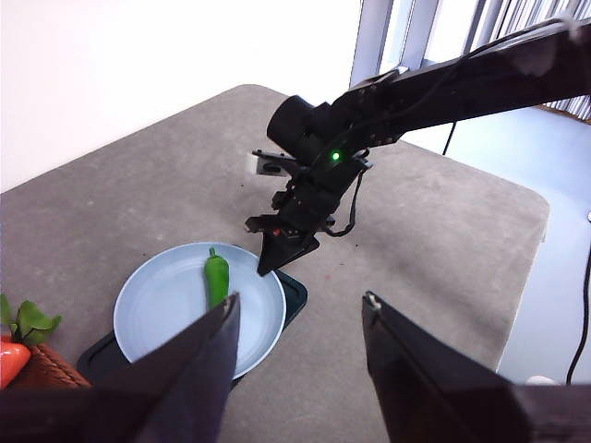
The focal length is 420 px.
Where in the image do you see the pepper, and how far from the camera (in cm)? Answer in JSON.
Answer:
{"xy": [217, 278], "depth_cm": 55.9}

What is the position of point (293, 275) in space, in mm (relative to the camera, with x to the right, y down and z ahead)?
(-14, 80, 623)

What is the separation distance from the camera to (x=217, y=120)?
0.94 meters

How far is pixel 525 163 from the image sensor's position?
2.41 metres

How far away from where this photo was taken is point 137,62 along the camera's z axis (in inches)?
31.89

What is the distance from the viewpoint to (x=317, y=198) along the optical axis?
45.8cm

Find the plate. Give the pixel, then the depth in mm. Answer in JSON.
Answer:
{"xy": [167, 315], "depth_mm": 546}

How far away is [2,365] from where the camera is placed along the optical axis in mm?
405

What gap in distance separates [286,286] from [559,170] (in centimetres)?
236.3

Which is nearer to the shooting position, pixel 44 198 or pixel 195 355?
pixel 195 355

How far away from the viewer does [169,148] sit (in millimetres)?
843

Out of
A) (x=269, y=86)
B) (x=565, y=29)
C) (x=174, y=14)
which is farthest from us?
(x=269, y=86)

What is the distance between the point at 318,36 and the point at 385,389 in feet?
4.41

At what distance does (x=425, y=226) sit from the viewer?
0.73 metres

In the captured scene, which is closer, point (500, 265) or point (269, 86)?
point (500, 265)

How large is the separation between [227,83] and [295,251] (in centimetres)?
69.3

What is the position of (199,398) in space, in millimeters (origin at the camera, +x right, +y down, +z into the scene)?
(-23, 39, 93)

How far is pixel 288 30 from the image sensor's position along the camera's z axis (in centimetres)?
116.3

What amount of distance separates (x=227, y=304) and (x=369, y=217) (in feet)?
2.09
